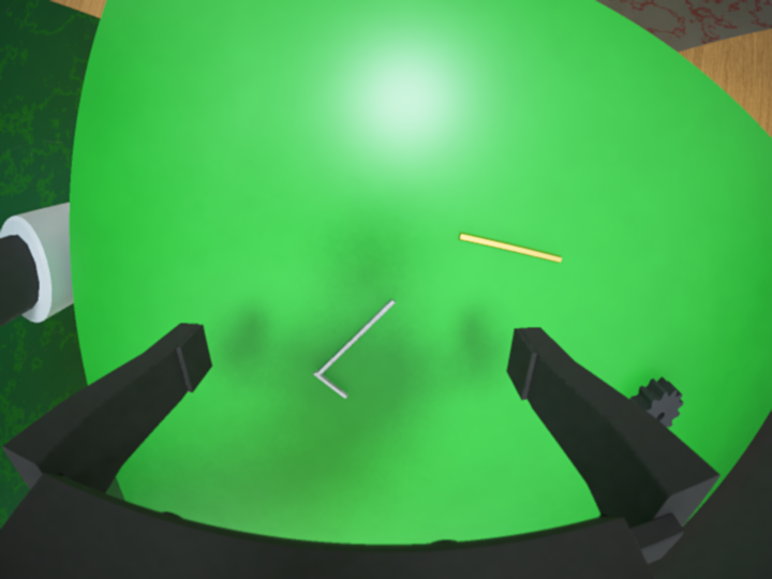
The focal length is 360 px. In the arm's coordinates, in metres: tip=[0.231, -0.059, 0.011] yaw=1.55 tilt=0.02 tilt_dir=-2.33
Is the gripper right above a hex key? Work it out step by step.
Hex key: at (349, 345)
Going straight down, the gripper lands at: (369, 276)
Gap right in the picture ≈ -0.012 m
Gap up in the picture ≈ -0.042 m
Picture right, in the arm's axes = (cos(yaw), sin(yaw)) = (cos(1.55), sin(1.55)) = (0.021, 1.000)
Picture up, in the arm's axes = (-sin(yaw), cos(yaw)) = (-1.000, 0.021)
Move = gap right × picture right + gap up × picture up = -0.012 × (0.021, 1.000) + (-0.042) × (-1.000, 0.021) = (0.042, -0.013) m
Goal = tip + move = (0.231, -0.059) + (0.042, -0.013) = (0.273, -0.072) m
Length of the move = √(0.042² + (-0.013)²) = 0.044 m
Lined up (within 0.02 m)? 0.044 ≥ 0.02, so no
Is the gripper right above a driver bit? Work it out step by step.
Driver bit: at (509, 247)
Going straight down, the gripper lands at: (369, 276)
Gap right in the picture ≈ 0.076 m
Gap up in the picture ≈ 0.020 m
Picture right, in the arm's axes = (cos(yaw), sin(yaw)) = (cos(1.55), sin(1.55)) = (0.021, 1.000)
Picture up, in the arm's axes = (-sin(yaw), cos(yaw)) = (-1.000, 0.021)
Move = gap right × picture right + gap up × picture up = 0.076 × (0.021, 1.000) + 0.020 × (-1.000, 0.021) = (-0.018, 0.076) m
Goal = tip + move = (0.231, -0.059) + (-0.018, 0.076) = (0.213, 0.017) m
Length of the move = √((-0.018)² + 0.076²) = 0.078 m
Lined up (within 0.02 m)? 0.078 ≥ 0.02, so no
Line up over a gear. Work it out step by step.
Gear: at (659, 400)
Going straight down, the gripper lands at: (369, 276)
Gap right in the picture ≈ 0.215 m
Gap up in the picture ≈ -0.085 m
Picture right, in the arm's axes = (cos(yaw), sin(yaw)) = (cos(1.55), sin(1.55)) = (0.021, 1.000)
Picture up, in the arm's axes = (-sin(yaw), cos(yaw)) = (-1.000, 0.021)
Move = gap right × picture right + gap up × picture up = 0.215 × (0.021, 1.000) + (-0.085) × (-1.000, 0.021) = (0.090, 0.213) m
Goal = tip + move = (0.231, -0.059) + (0.090, 0.213) = (0.321, 0.154) m
Length of the move = √(0.090² + 0.213²) = 0.231 m
Lined up already (within 0.02 m)? 0.231 ≥ 0.02, so no
